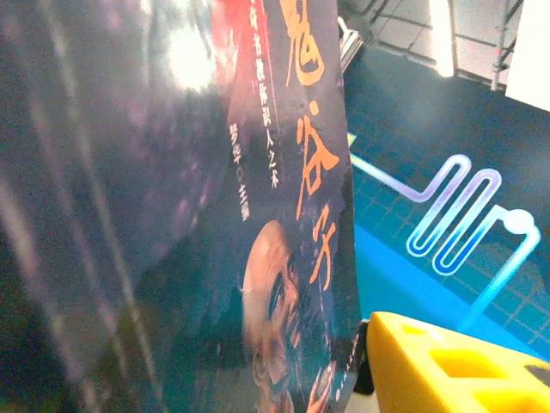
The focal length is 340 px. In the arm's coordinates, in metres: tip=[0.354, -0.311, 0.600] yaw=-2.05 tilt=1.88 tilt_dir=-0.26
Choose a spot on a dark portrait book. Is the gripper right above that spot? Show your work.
Dark portrait book: pixel (117, 122)
Where the gripper would land: (271, 340)
Error right in the picture ≈ -0.049 m
Error up in the picture ≈ -0.039 m (as if seen from straight overhead; perspective puts the point's pixel above the landing spot)
Picture right, in the arm's axes = (cos(yaw), sin(yaw)) = (cos(-2.05), sin(-2.05)) = (-0.461, -0.887)
Picture up, in the arm's axes = (-sin(yaw), cos(yaw)) = (0.887, -0.461)
Move = error right × picture right + error up × picture up = -0.049 × (-0.461, -0.887) + (-0.039) × (0.887, -0.461) = (-0.012, 0.061) m
Goal = tip + move = (0.354, -0.311) + (-0.012, 0.061) = (0.342, -0.250) m
Length of the move = √((-0.012)² + 0.061²) = 0.062 m
Lined up (within 0.02 m)? 0.062 ≥ 0.02, so no
